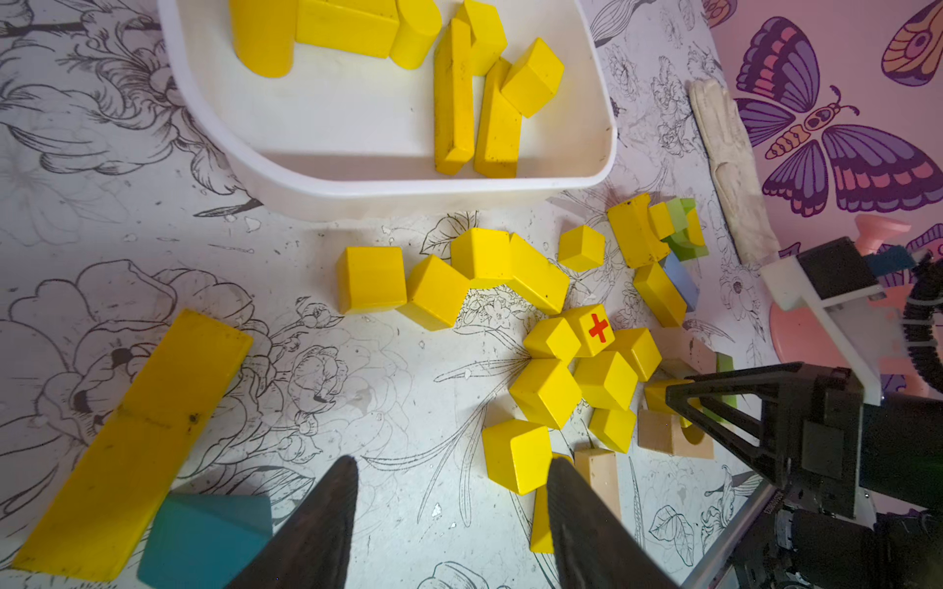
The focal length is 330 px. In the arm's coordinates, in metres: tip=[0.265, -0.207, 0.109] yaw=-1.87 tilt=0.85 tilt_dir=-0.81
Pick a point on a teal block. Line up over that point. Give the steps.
Teal block: at (211, 532)
Going straight down, the gripper lands at: (365, 430)
Error right in the image ≈ -0.064 m
Error up in the image ≈ -0.028 m
Image right, in the arm's axes = (cos(yaw), sin(yaw)) = (cos(-1.87), sin(-1.87)) = (-0.295, -0.956)
Image up, in the arm's axes = (-sin(yaw), cos(yaw)) = (0.956, -0.295)
Move = error right × image right + error up × image up = -0.064 × (-0.295, -0.956) + (-0.028) × (0.956, -0.295) = (-0.008, 0.069) m
Target = tip + move = (0.265, -0.207) + (-0.008, 0.069) = (0.257, -0.138) m
Distance to move = √((-0.008)² + 0.069²) = 0.069 m
Lined up before the move (within 0.02 m)? 0.069 ≥ 0.02, so no
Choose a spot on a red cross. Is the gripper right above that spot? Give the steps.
Red cross: at (597, 326)
Going straight down, the gripper lands at: (365, 430)
Error right in the image ≈ 0.154 m
Error up in the image ≈ 0.060 m
Image right, in the arm's axes = (cos(yaw), sin(yaw)) = (cos(-1.87), sin(-1.87)) = (-0.295, -0.956)
Image up, in the arm's axes = (-sin(yaw), cos(yaw)) = (0.956, -0.295)
Move = error right × image right + error up × image up = 0.154 × (-0.295, -0.956) + 0.060 × (0.956, -0.295) = (0.012, -0.165) m
Target = tip + move = (0.265, -0.207) + (0.012, -0.165) = (0.277, -0.372) m
Distance to move = √(0.012² + (-0.165)²) = 0.165 m
Lined up (within 0.02 m)? 0.165 ≥ 0.02, so no
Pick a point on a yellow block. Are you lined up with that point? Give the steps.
Yellow block: at (83, 541)
Going straight down, the gripper lands at: (365, 430)
Error right in the image ≈ -0.101 m
Error up in the image ≈ -0.026 m
Image right, in the arm's axes = (cos(yaw), sin(yaw)) = (cos(-1.87), sin(-1.87)) = (-0.295, -0.956)
Image up, in the arm's axes = (-sin(yaw), cos(yaw)) = (0.956, -0.295)
Move = error right × image right + error up × image up = -0.101 × (-0.295, -0.956) + (-0.026) × (0.956, -0.295) = (0.005, 0.104) m
Target = tip + move = (0.265, -0.207) + (0.005, 0.104) = (0.270, -0.103) m
Distance to move = √(0.005² + 0.104²) = 0.104 m
Lined up (within 0.02 m)? 0.104 ≥ 0.02, so no
